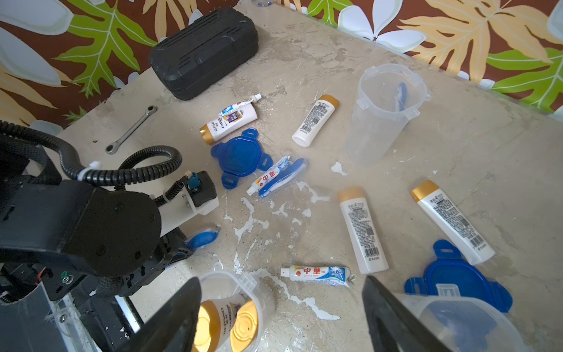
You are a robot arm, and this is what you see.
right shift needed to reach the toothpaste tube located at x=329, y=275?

yes

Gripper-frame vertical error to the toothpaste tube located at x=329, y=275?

You'd move 159mm down.

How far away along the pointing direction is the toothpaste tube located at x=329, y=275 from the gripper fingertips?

That'd be 132mm.

